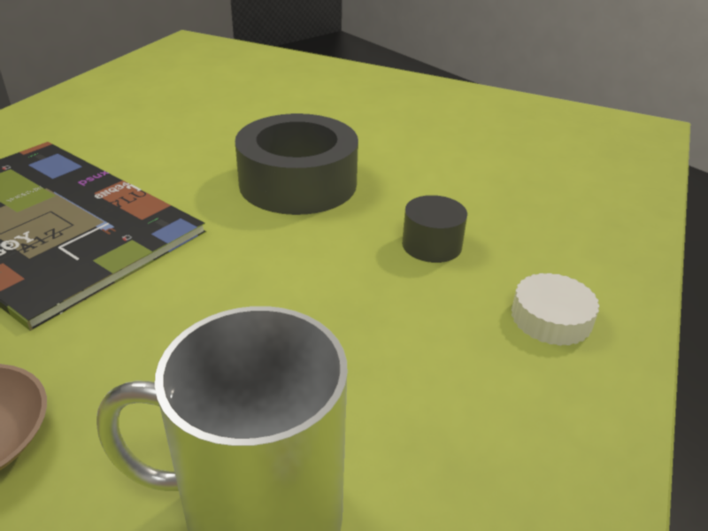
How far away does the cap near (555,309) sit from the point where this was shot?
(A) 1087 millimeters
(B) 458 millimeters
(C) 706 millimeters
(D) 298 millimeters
(B) 458 millimeters
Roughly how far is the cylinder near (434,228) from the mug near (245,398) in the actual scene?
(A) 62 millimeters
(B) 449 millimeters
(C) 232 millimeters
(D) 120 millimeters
(C) 232 millimeters
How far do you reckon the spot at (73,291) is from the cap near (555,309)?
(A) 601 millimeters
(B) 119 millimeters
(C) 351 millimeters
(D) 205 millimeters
(C) 351 millimeters
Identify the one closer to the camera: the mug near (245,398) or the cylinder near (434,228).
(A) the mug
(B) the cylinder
(A) the mug
